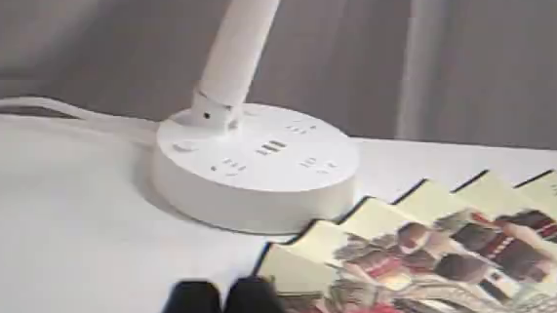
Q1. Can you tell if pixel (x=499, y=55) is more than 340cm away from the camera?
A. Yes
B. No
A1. B. No

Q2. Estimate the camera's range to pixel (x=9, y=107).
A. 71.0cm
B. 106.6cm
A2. A. 71.0cm

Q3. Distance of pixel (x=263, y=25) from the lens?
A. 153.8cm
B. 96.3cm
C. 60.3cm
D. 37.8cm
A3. C. 60.3cm

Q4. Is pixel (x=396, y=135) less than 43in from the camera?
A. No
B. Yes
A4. A. No

